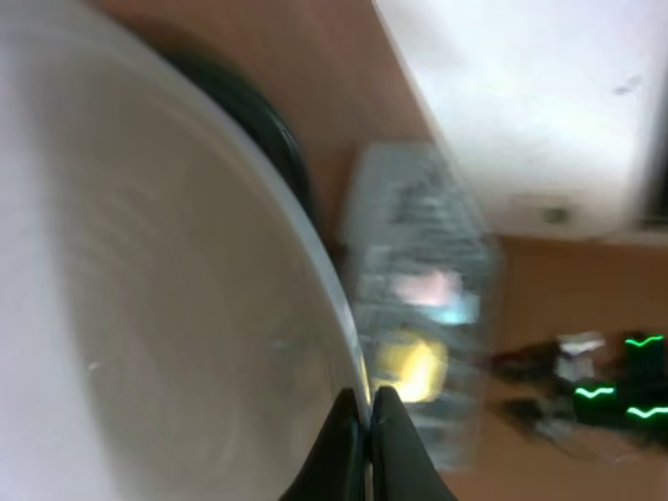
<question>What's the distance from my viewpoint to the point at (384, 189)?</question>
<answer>around 62.6 cm</answer>
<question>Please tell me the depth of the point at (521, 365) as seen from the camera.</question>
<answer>around 57.3 cm</answer>
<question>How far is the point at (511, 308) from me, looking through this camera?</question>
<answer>around 112.1 cm</answer>
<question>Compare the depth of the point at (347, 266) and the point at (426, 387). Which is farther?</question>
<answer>the point at (426, 387)</answer>
